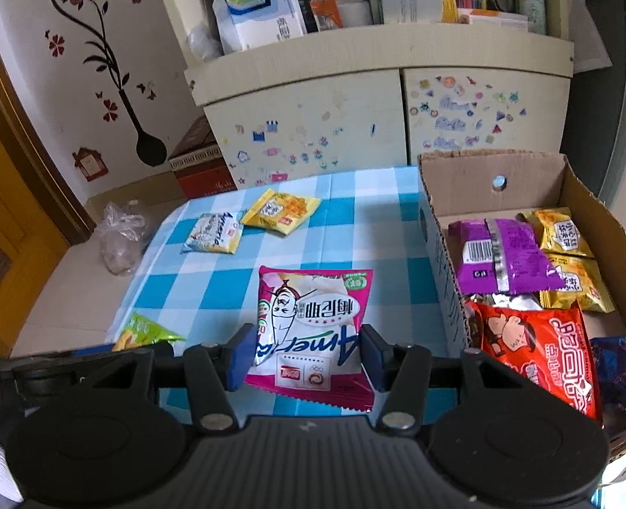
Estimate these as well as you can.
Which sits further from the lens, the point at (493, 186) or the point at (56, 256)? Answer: The point at (56, 256).
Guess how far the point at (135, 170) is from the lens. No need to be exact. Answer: 101 centimetres.
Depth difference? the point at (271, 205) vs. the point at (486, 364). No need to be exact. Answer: 32 centimetres.
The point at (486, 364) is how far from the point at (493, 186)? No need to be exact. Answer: 29 centimetres.
